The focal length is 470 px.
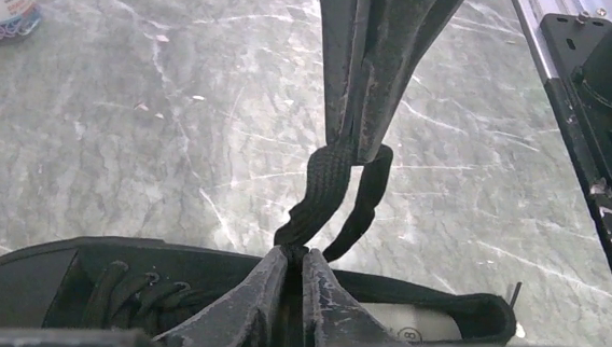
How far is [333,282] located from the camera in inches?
4.39

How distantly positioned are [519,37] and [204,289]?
370 millimetres

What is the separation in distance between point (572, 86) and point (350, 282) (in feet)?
0.913

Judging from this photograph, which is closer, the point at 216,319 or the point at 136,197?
the point at 216,319

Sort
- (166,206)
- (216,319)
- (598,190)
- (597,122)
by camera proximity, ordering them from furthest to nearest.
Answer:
1. (597,122)
2. (598,190)
3. (166,206)
4. (216,319)

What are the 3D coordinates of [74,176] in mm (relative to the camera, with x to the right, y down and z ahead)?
(-148, 2, 300)

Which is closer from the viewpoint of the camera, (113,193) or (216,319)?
(216,319)

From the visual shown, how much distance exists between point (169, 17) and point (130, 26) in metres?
0.033

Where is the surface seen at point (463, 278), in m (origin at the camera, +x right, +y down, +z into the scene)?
(0.096, 0.064, 0.276)

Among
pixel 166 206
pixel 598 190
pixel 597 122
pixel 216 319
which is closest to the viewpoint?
pixel 216 319

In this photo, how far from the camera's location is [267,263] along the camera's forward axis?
0.128 metres

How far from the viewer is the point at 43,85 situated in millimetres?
346

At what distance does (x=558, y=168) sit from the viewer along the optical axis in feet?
1.100

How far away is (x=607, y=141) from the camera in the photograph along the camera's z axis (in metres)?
0.342

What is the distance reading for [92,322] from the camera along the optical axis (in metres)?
0.197

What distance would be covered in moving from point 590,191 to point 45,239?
0.360 metres

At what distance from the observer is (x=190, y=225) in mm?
285

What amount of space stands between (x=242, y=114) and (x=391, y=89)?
0.828 feet

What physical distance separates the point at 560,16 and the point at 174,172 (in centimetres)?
37.8

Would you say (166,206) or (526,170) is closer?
(166,206)

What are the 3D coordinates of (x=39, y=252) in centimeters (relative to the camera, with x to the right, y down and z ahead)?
(-12.8, 3.8, 22.3)

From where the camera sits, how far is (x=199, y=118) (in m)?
0.339

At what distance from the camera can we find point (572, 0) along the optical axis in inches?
18.49
